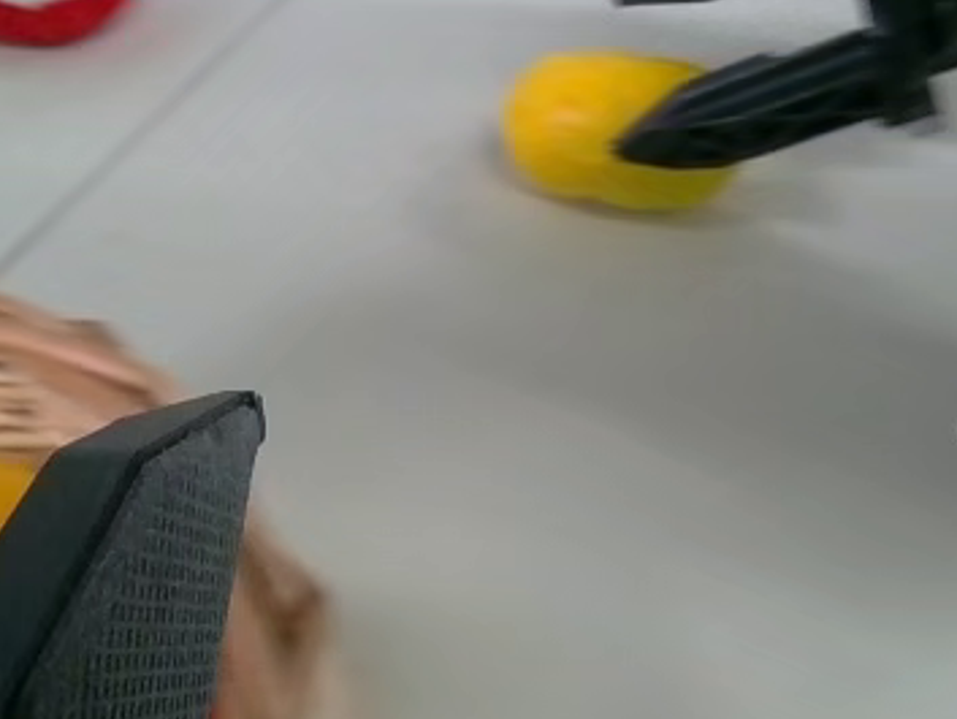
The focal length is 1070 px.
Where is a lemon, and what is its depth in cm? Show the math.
Pixel: (573, 104)
Edges: (618, 52), (618, 207)
Apparent size = 207 − 52 = 155 px
Real size ≈ 4.7 cm
Distance = focal length × real size / apparent size = 1070 × 4.7 / 155 = 32.4 cm
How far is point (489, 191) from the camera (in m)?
0.346
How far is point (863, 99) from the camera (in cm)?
28.1
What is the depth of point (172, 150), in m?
0.367
